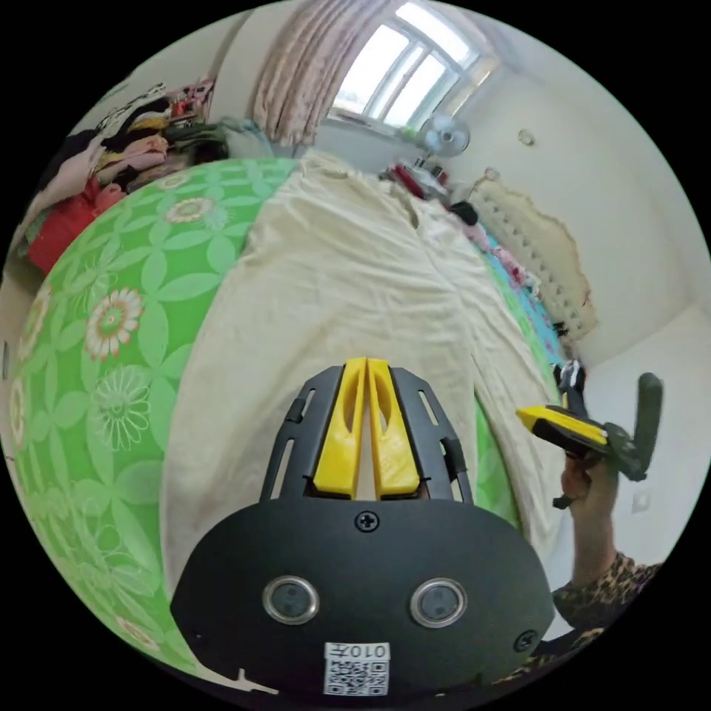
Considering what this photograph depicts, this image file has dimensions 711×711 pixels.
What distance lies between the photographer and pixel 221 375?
0.511ft

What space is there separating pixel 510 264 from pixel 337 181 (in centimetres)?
236.1

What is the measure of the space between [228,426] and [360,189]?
1.492ft

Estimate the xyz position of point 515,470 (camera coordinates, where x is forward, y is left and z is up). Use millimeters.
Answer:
(240, -242, -165)

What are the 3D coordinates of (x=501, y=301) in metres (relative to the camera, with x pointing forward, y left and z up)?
(0.431, -0.357, 0.153)

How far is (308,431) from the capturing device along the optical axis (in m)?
0.078

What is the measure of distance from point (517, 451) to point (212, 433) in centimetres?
40.0

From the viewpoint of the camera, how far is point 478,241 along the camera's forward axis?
166.1cm

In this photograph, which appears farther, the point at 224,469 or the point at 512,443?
the point at 512,443

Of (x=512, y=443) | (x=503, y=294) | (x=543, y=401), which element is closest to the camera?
(x=512, y=443)

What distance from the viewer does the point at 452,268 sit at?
1.213 ft

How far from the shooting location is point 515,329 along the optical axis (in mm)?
407

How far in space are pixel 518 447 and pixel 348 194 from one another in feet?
1.785

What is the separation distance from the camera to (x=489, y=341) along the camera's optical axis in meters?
0.322

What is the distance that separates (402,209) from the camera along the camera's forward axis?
380mm

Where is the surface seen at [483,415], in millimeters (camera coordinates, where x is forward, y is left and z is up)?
(256, -177, -74)

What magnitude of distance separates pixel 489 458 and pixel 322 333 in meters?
0.269

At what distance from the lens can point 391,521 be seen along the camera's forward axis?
45 millimetres

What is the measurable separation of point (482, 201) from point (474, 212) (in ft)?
3.435

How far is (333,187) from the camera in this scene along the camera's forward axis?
32.0cm

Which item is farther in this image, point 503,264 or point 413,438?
point 503,264

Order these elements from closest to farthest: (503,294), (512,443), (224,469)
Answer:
(224,469), (512,443), (503,294)

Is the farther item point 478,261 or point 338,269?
point 478,261
